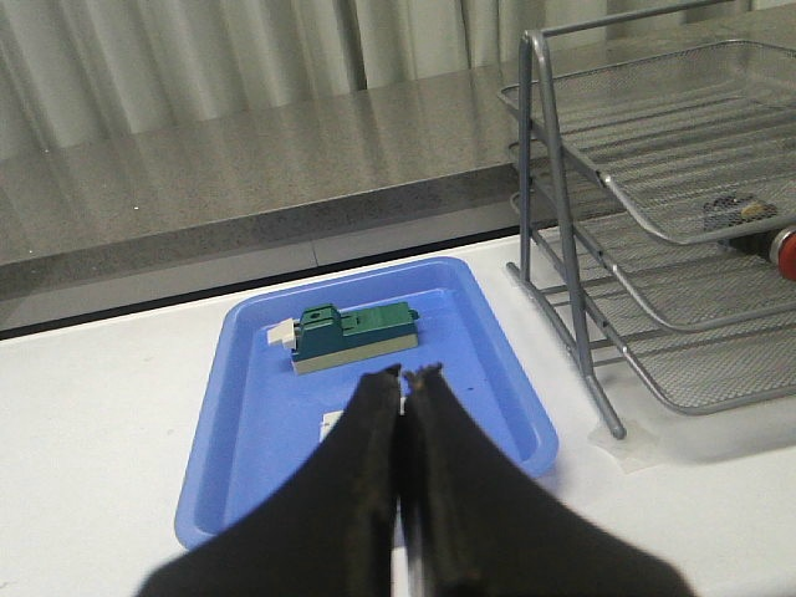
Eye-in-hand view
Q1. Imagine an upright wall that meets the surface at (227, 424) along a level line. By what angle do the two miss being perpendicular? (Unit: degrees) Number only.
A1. 64

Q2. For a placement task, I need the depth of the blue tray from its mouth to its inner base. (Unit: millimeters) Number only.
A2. 28

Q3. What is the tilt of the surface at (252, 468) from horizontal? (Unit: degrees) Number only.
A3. 3

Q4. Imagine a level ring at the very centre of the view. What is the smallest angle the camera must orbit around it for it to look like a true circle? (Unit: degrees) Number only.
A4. 59

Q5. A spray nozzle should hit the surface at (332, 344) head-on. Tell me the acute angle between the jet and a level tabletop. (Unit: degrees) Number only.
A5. 4

